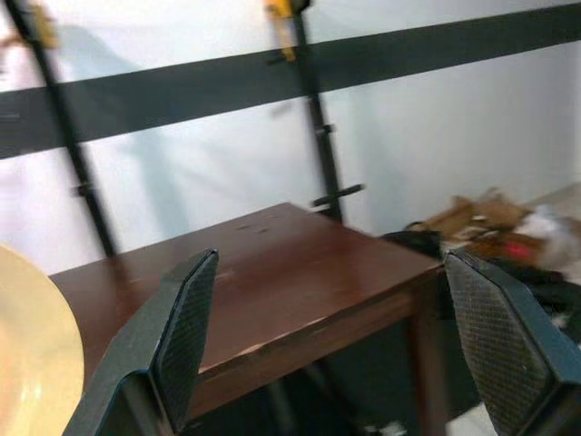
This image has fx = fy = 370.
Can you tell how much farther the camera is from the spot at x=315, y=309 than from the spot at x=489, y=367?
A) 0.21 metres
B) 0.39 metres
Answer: B) 0.39 metres
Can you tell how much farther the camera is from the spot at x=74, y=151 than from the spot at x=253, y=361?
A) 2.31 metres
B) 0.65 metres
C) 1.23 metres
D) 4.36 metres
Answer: B) 0.65 metres
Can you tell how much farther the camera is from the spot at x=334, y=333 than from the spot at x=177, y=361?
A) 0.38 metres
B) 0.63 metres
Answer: A) 0.38 metres
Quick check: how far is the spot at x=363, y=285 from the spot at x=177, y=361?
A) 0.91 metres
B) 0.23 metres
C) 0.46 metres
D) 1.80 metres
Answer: C) 0.46 metres
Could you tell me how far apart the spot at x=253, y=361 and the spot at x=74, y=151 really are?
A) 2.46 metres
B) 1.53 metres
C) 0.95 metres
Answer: C) 0.95 metres
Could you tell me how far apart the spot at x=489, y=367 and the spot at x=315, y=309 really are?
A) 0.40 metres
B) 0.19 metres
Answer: A) 0.40 metres
